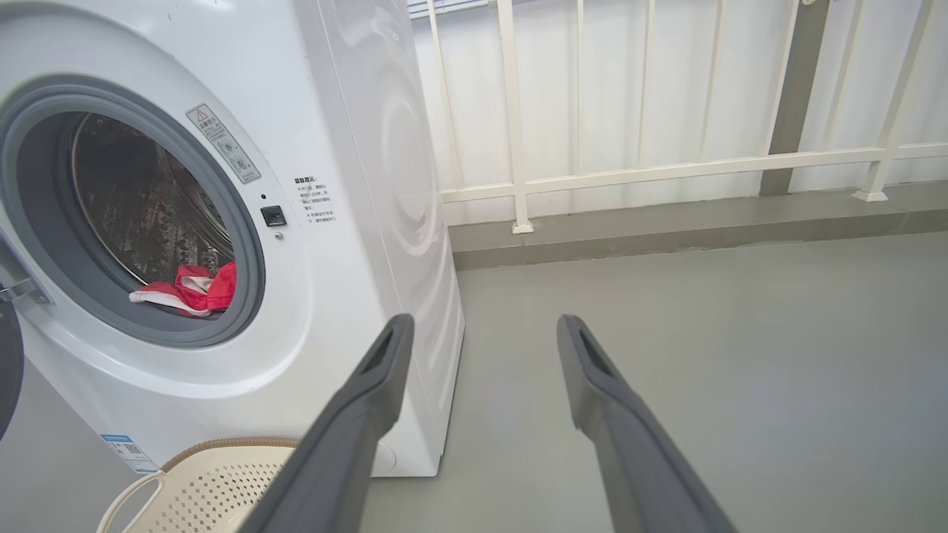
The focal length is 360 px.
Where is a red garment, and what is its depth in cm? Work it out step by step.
Position in the image: (198, 295)
Edge pixels: (181, 265), (184, 314)
Span in pixels = sqrt((184 - 181)^2 + (314 - 265)^2) = 49 px
Actual span ≈ 7.5 cm
Depth = focal length * actual span / span in pixels = 360 * 7.5 / 49 = 55.1 cm
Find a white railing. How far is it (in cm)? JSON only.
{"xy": [863, 156], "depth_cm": 98.1}
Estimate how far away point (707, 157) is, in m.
1.108
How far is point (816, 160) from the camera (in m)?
1.009
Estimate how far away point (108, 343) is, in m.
0.501
